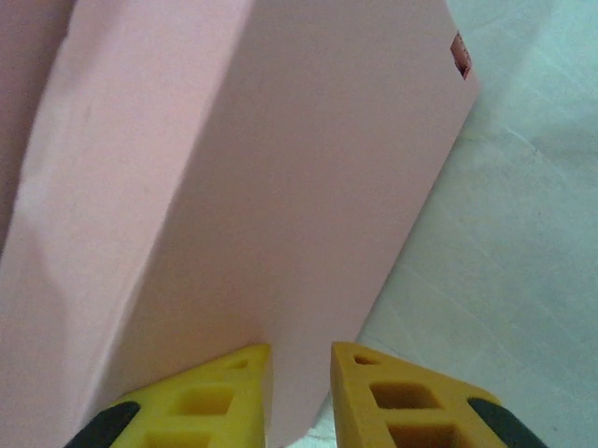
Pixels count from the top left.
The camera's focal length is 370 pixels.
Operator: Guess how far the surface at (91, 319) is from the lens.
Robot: 6.2 cm
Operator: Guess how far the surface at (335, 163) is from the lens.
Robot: 8.4 cm
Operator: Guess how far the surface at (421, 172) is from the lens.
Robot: 12.4 cm
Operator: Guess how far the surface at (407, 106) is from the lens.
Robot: 9.8 cm
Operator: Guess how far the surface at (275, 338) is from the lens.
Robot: 9.6 cm
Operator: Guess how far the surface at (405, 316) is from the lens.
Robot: 13.9 cm
